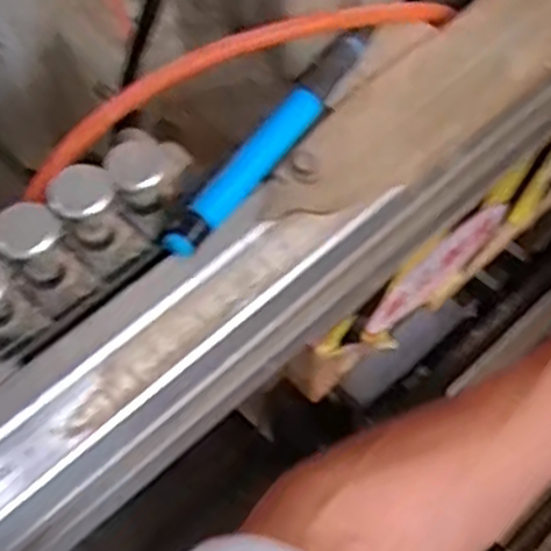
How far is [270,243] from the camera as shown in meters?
0.29

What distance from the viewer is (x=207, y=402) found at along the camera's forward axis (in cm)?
32.2

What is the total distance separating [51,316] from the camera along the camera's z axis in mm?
277

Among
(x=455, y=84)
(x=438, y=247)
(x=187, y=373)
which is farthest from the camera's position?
(x=438, y=247)

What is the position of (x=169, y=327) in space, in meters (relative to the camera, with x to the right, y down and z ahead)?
(-0.036, 0.018, 0.282)

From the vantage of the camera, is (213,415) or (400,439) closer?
(213,415)

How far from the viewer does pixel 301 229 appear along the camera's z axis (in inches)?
11.69

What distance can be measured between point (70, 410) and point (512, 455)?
250 millimetres

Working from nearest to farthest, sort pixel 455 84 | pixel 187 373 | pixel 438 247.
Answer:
pixel 187 373 < pixel 455 84 < pixel 438 247

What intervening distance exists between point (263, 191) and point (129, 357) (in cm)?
7.5

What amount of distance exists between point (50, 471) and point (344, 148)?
153 mm

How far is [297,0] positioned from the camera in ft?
0.96

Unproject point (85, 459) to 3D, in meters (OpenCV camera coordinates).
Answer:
(-0.063, 0.062, 0.275)

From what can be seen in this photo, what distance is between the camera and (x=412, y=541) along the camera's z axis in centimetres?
38.0

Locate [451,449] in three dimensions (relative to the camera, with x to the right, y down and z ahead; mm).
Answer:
(89, 88, 407)

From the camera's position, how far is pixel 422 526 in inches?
15.08

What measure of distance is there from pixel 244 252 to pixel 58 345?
0.07 metres

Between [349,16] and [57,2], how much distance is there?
2.250 feet

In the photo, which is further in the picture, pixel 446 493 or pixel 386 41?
pixel 446 493

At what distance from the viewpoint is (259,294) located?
0.966ft

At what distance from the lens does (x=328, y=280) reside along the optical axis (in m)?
0.33

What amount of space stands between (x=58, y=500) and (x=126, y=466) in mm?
32

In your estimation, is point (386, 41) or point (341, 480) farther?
point (341, 480)
